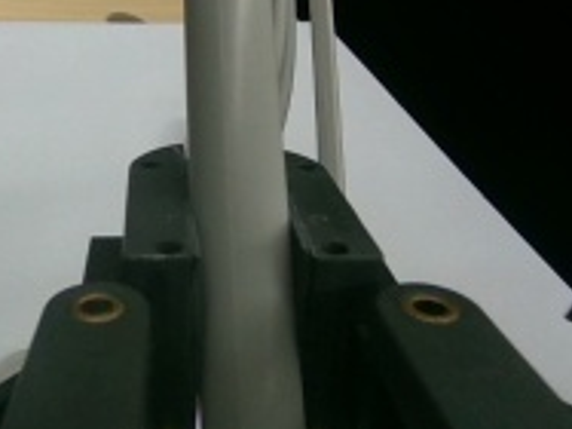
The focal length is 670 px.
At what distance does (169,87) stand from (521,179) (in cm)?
76.7

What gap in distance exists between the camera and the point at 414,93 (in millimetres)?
1225

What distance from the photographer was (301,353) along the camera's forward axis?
8.7 centimetres

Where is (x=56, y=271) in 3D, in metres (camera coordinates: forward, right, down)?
(0.348, -0.124, 0.031)

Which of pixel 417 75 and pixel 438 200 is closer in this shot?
pixel 438 200

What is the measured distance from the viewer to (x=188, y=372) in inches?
3.24

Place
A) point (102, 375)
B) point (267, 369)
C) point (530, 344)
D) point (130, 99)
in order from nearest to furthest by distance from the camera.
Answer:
point (102, 375)
point (267, 369)
point (130, 99)
point (530, 344)

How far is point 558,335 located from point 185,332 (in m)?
0.538

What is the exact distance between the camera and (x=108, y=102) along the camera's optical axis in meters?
0.459

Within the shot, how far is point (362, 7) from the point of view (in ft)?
4.164

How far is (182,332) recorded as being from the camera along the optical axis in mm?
81

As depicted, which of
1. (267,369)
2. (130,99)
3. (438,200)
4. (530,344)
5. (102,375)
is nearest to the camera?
(102,375)

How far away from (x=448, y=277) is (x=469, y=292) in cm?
1.9

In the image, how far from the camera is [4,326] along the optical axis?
31.1 centimetres

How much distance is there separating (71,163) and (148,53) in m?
0.161

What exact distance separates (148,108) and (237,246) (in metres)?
0.410

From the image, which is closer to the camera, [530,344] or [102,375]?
[102,375]

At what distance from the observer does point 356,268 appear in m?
0.082

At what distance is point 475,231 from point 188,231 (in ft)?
1.791

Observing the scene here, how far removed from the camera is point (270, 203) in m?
0.092

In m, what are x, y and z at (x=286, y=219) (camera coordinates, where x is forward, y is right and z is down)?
(0.093, 0.000, 0.000)

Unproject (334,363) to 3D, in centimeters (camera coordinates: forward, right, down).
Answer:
(8.5, 0.6, 1.8)
